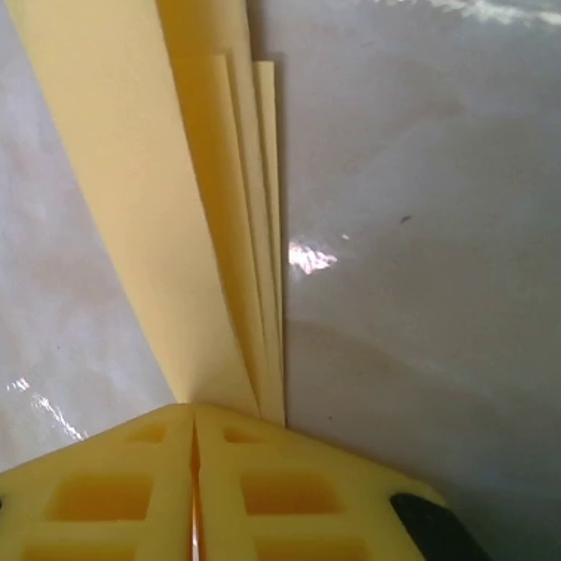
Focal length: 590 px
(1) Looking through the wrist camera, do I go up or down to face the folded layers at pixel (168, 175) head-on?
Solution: up
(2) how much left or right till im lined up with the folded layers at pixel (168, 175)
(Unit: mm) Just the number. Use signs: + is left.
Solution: 5
